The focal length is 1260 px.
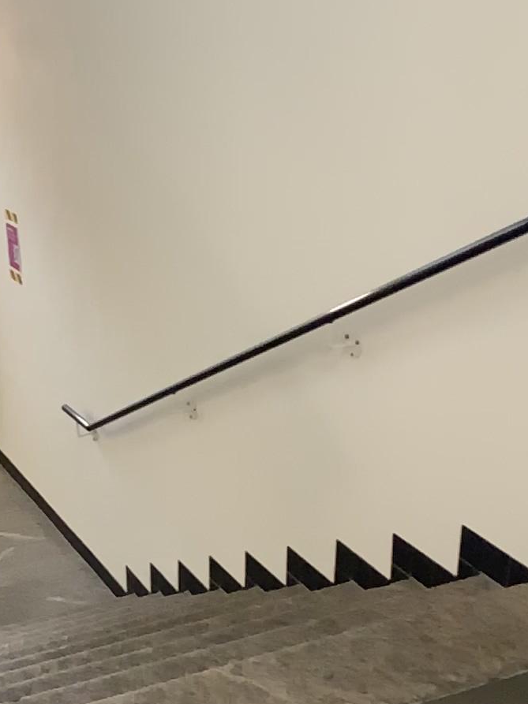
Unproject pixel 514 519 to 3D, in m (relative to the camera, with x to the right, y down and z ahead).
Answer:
(0.62, 0.42, 3.15)

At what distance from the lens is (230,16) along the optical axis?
159 inches

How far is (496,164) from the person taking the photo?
3.02 m

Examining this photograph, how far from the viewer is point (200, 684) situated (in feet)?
8.52

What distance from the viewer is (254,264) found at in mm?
4146

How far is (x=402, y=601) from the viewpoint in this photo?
9.92 ft

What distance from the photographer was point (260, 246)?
161 inches

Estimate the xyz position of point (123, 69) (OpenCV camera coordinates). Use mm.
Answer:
(-534, -1067, 4850)

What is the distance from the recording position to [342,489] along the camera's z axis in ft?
12.7

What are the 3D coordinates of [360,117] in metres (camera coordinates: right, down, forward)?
(0.26, -0.63, 3.48)

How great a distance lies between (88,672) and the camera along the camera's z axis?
3.02 metres

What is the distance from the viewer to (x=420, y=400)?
3.45 meters
